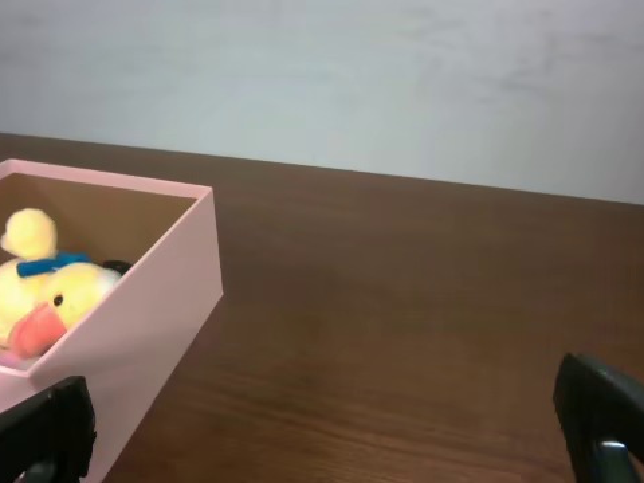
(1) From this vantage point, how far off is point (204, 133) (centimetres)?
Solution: Approx. 64.0 centimetres.
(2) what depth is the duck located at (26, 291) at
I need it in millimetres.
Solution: Approx. 266 millimetres.
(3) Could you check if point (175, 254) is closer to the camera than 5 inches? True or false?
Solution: False.
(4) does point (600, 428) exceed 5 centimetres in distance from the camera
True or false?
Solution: True.
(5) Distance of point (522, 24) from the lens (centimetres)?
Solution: Approx. 50.4 centimetres.
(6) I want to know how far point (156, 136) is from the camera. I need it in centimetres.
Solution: Approx. 65.5 centimetres.
